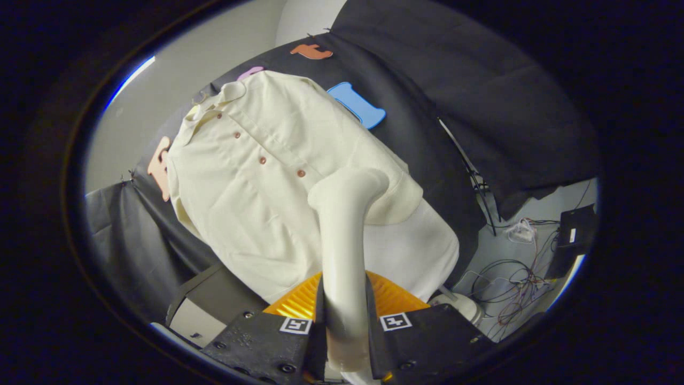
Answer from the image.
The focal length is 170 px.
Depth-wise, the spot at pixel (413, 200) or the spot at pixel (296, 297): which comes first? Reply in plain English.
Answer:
The spot at pixel (296, 297) is the nearer one.
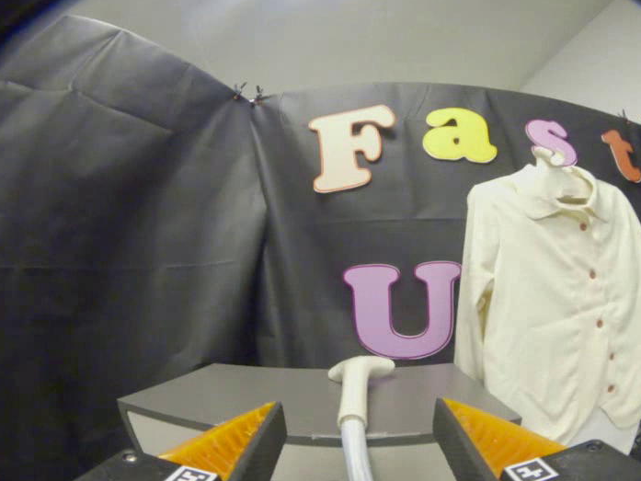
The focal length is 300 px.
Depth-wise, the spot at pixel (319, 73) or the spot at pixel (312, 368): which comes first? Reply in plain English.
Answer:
The spot at pixel (312, 368) is the nearer one.
